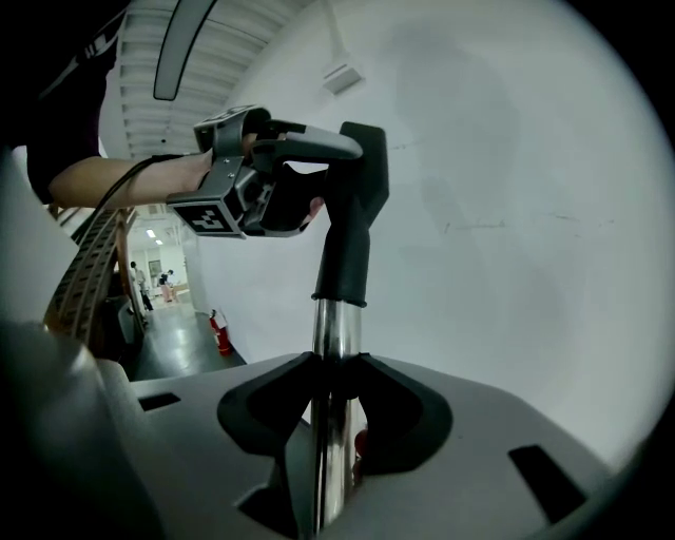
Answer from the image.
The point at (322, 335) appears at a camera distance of 3.9 in.
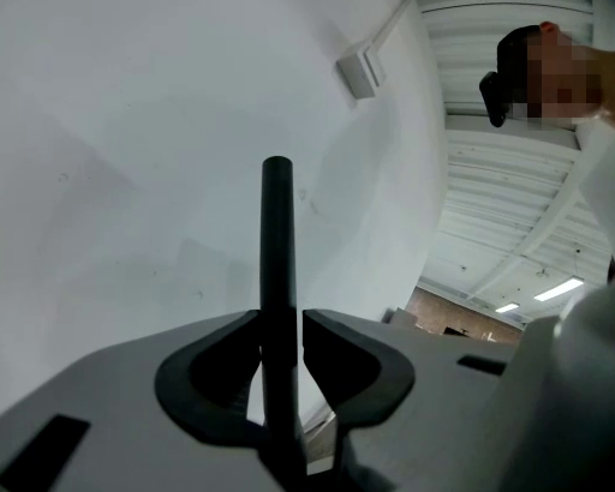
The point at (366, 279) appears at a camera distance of 22.9 in.
